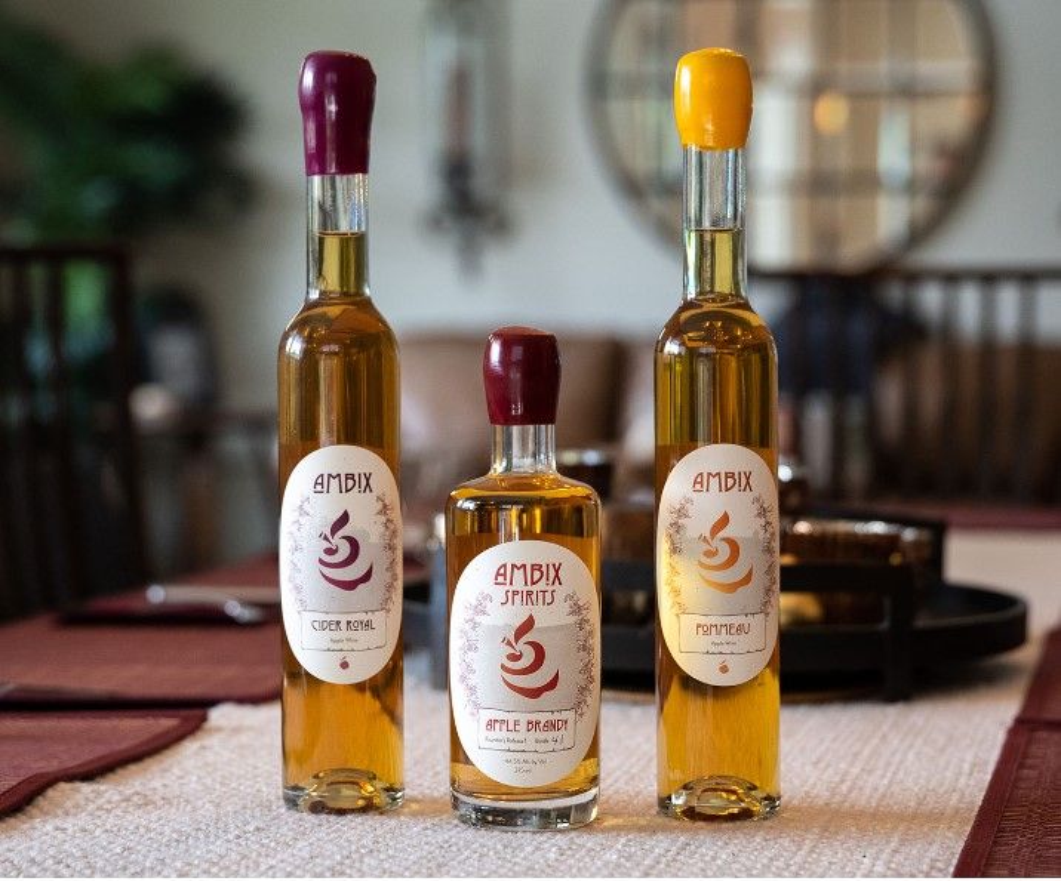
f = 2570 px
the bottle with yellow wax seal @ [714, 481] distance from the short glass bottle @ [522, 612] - 10 centimeters
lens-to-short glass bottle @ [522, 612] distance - 109 centimeters
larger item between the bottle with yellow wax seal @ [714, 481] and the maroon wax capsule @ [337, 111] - the bottle with yellow wax seal
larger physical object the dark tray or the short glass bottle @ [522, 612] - the dark tray
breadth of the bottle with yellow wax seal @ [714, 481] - 5 centimeters
